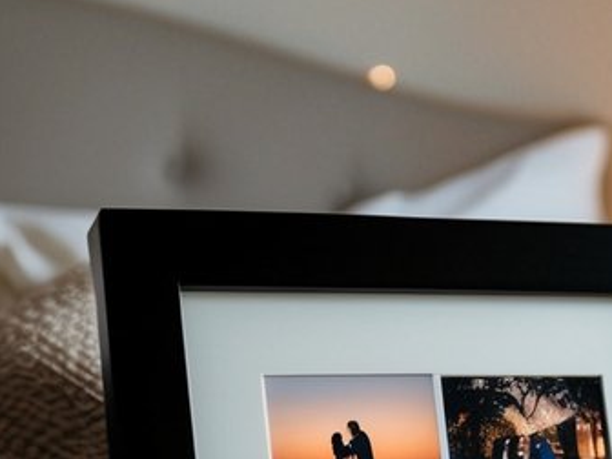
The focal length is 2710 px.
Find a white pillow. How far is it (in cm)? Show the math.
Pixel: (514, 186)
Opposite edges: (356, 214), (603, 168)
Size in the image = sqrt((603 - 356)^2 + (214 - 168)^2) = 251 px
Actual size: about 24.5 cm
Distance from the camera = focal length * actual size / size in the image = 2710 * 24.5 / 251 = 264.5 cm
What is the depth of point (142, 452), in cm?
135.6
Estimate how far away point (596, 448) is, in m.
1.440
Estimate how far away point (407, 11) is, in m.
2.773
